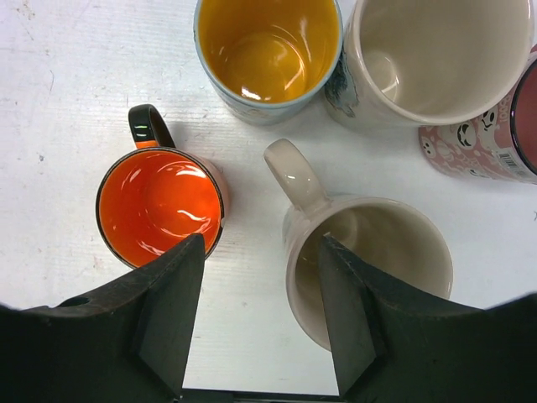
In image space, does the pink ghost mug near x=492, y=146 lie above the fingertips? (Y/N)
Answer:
Y
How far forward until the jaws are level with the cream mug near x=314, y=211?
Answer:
approx. 3.7 cm
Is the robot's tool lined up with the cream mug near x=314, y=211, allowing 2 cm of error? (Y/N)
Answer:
N
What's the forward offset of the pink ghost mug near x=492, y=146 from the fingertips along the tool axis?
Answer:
approx. 8.0 cm
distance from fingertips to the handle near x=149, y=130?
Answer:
approx. 12.9 cm
